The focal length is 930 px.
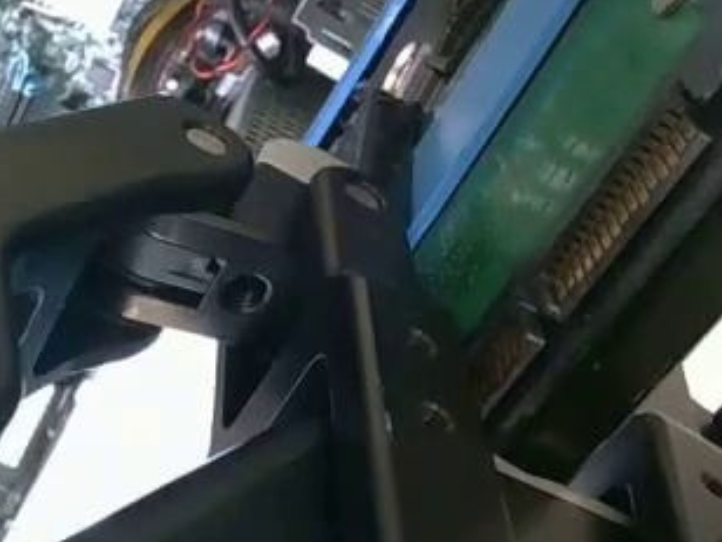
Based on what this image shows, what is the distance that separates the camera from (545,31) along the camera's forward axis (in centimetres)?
11.9

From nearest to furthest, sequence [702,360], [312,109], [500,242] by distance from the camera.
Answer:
[500,242] → [312,109] → [702,360]

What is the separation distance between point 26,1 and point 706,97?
1.254 ft

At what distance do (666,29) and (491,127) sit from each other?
0.03 meters

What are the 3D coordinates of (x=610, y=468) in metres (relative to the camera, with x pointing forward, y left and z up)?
(0.107, -0.029, -0.023)

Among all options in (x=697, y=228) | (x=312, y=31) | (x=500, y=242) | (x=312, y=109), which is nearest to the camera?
(x=697, y=228)

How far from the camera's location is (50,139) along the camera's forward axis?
96 millimetres

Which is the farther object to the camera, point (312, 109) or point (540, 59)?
point (312, 109)

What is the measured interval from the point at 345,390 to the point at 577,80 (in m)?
0.05

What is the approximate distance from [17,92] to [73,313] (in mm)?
369

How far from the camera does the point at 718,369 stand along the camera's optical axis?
0.53 meters

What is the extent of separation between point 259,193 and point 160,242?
0.02 m

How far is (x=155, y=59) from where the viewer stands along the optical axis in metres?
0.36

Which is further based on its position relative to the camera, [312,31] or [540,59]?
[312,31]

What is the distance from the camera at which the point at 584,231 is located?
104mm

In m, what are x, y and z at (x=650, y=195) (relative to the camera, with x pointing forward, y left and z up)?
(0.097, -0.031, 0.008)

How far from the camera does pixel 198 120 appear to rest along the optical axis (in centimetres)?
11.1

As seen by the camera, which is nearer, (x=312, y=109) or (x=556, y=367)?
(x=556, y=367)

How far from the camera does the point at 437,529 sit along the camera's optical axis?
7.3cm

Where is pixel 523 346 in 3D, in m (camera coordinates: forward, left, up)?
(0.108, -0.019, -0.009)

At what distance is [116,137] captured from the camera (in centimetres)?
10.1

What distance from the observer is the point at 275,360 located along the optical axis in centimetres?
10.8

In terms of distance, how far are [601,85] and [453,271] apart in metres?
0.03
